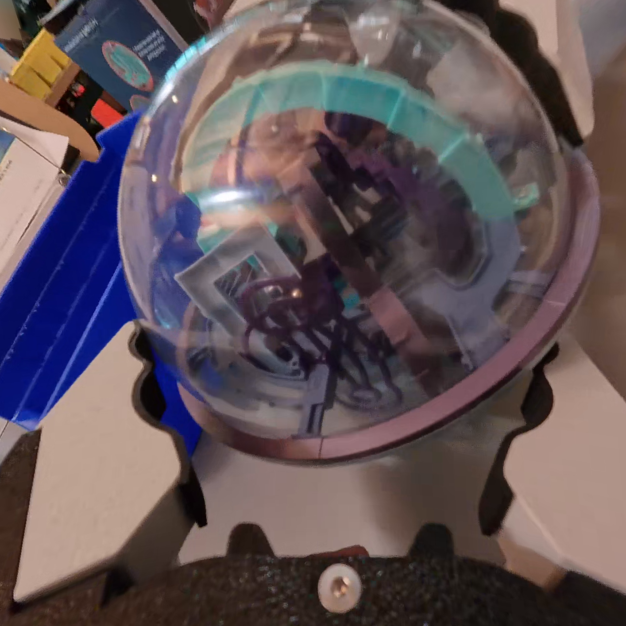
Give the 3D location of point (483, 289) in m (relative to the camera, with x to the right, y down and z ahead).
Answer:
(0.044, -0.005, 0.088)

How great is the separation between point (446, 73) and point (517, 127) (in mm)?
22

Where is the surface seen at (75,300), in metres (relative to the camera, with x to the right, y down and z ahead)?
(-0.235, -0.008, 0.382)

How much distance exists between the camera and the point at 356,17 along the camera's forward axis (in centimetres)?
9.8

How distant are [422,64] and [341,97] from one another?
22mm

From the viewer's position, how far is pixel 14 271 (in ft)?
1.161

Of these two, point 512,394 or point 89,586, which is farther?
point 512,394

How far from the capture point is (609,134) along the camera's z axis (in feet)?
0.622

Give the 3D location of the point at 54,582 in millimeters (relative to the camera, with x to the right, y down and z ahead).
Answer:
(-39, 41, 54)

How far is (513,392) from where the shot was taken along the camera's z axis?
157mm

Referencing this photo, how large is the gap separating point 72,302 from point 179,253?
341mm

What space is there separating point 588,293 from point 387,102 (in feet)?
0.450

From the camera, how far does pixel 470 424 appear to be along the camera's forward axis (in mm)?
161

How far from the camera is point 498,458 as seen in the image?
2.71 inches

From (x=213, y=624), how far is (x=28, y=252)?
409 mm

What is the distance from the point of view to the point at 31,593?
2.09 inches

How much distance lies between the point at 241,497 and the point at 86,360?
0.120 m

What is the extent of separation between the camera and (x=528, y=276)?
0.288 ft

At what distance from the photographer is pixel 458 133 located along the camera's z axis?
0.089 metres
